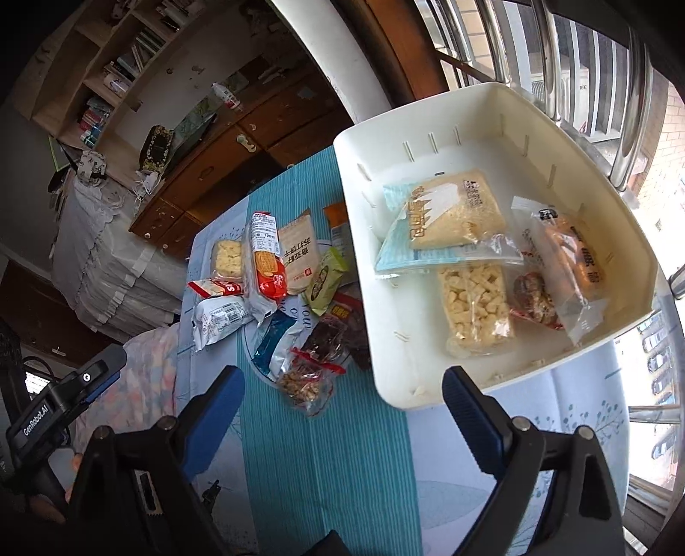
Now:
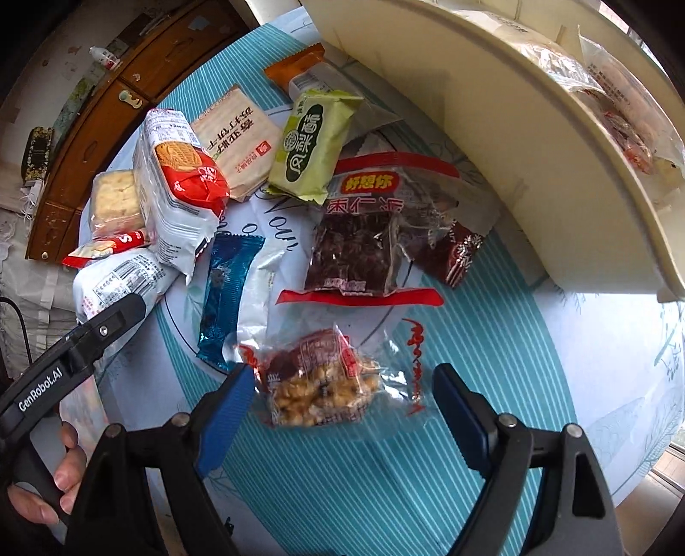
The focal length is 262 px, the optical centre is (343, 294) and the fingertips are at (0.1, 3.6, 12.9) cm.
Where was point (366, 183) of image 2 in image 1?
[339, 312]
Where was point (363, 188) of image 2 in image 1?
[337, 314]
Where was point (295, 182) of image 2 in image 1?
[312, 301]
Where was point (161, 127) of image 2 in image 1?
[259, 235]
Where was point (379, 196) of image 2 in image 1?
[340, 320]
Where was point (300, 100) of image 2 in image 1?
[324, 256]
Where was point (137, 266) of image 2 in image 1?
[235, 308]
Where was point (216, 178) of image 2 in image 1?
[282, 283]
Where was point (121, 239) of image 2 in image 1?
[228, 288]
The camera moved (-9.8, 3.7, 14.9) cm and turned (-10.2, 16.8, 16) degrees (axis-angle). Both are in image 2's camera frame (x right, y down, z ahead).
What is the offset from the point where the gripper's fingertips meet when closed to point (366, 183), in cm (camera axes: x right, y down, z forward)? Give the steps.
In image 1: (339, 312)
Lens distortion: small
With the camera's turn undone = (339, 312) rotated by (10.2, -16.8, -16) degrees = (259, 277)
Shift in x = 259 - 366 = -107 px
Pixels from centre = 259 - 343 = -84 px
Depth = (focal length × move right - pixels from centre × move ahead) / shift = (262 × (-9.8) - (-84) × 14.9) / (-107) = (-2567.6 - (-1251.6)) / (-107) = -1316 / (-107) = 12.3 cm
Right of the camera ≈ 1.2 cm
Down from the camera ≈ -5.6 cm
Offset = (right, down, depth) - fingertips = (1.2, -5.6, 12.3) - (0.1, 3.6, 12.9) = (1.1, -9.2, -0.6) cm
Between the fingers? no
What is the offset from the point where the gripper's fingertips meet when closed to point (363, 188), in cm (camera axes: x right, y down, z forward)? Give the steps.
In image 1: (337, 314)
Lens distortion: small
With the camera's turn undone = (337, 314) rotated by (10.2, -16.8, -16) degrees = (258, 279)
Shift in x = 258 - 363 = -105 px
Pixels from centre = 258 - 343 = -85 px
Depth = (focal length × move right - pixels from centre × move ahead) / shift = (262 × (-9.8) - (-85) × 14.9) / (-105) = (-2567.6 - (-1266.5)) / (-105) = -1301.1 / (-105) = 12.4 cm
Right of the camera ≈ 1.0 cm
Down from the camera ≈ -5.4 cm
Offset = (right, down, depth) - fingertips = (1.0, -5.4, 12.4) - (0.1, 3.6, 12.9) = (0.9, -9.0, -0.5) cm
Between the fingers? no
